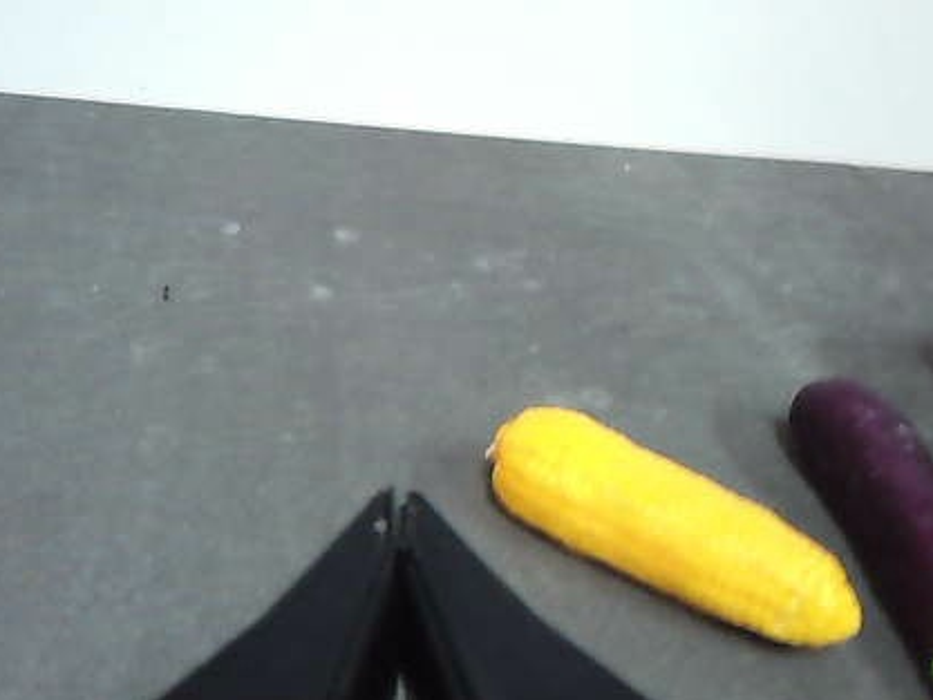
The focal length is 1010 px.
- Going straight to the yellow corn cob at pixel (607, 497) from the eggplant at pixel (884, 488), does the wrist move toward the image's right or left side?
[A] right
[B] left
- B
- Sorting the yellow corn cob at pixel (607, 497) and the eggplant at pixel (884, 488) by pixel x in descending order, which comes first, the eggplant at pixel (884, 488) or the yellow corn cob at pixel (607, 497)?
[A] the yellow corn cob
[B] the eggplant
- B
